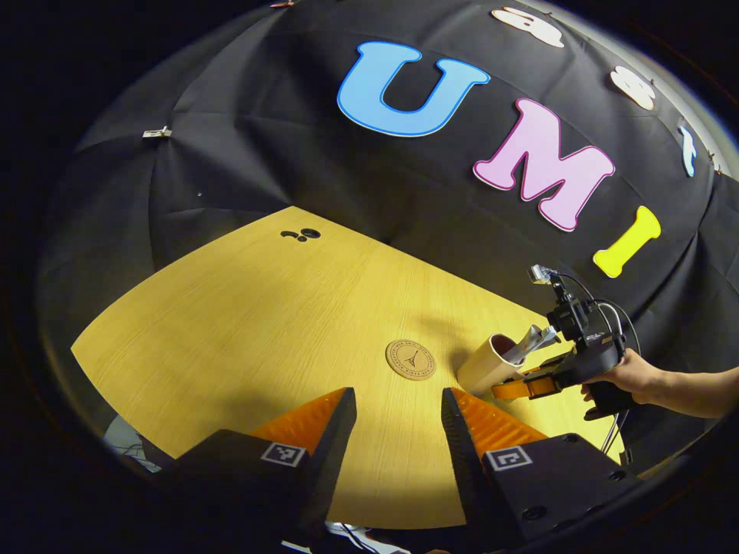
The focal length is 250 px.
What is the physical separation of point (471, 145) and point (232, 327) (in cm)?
64.1

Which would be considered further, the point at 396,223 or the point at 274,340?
the point at 396,223

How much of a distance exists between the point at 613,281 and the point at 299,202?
110.0 centimetres

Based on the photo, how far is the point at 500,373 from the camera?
0.303m

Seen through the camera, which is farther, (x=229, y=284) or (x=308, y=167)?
(x=308, y=167)

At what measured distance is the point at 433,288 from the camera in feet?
2.035

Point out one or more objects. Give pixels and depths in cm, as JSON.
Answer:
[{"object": "pale cup", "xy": [486, 366], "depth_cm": 32.0}, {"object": "round cork coaster", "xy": [410, 360], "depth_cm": 36.7}, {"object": "white toothpaste tube", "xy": [525, 346], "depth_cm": 29.0}, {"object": "wooden table", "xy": [244, 324], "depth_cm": 31.1}]

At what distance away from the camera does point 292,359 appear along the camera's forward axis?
0.296m

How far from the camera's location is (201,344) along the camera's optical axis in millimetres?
250

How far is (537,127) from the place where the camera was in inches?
15.55

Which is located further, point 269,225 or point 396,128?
point 269,225

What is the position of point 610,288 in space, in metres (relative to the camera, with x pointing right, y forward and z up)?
(0.836, 0.559, -0.035)

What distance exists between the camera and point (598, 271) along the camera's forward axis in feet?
1.808

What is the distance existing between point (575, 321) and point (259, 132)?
2.787ft

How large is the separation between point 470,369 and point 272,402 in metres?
0.298

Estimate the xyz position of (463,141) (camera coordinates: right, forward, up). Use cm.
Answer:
(21.3, 48.5, 37.7)

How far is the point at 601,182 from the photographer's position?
1.328 feet

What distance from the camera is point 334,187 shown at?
25.79 inches
